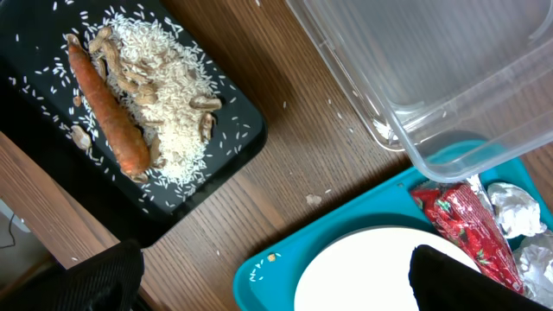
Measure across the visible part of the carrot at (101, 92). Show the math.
True size ≈ 13.8 cm
Endpoints: (72, 34), (142, 173)
Size in pixels = √((142 - 72)² + (173 - 34)²) = 156 px
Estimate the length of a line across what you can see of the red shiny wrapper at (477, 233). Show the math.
True size ≈ 3.6 cm
Endpoints: (460, 247), (494, 220)
Size in pixels = √((494 - 460)² + (247 - 220)²) = 43 px
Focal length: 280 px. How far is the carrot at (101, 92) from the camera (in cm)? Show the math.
Depth = focal length · true size / size in pixels = 280 · 13.8 / 156 = 24.8 cm
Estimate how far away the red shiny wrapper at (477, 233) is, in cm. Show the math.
Depth = focal length · true size / size in pixels = 280 · 3.6 / 43 = 23.4 cm
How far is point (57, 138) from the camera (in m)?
0.279
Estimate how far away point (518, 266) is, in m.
0.254
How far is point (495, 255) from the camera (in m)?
0.241
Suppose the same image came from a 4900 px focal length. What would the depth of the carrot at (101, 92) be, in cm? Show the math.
Depth = focal length · true size / size in pixels = 4900 · 13.8 / 156 = 433.5 cm
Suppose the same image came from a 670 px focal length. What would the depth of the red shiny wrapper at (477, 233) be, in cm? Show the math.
Depth = focal length · true size / size in pixels = 670 · 3.6 / 43 = 56.1 cm
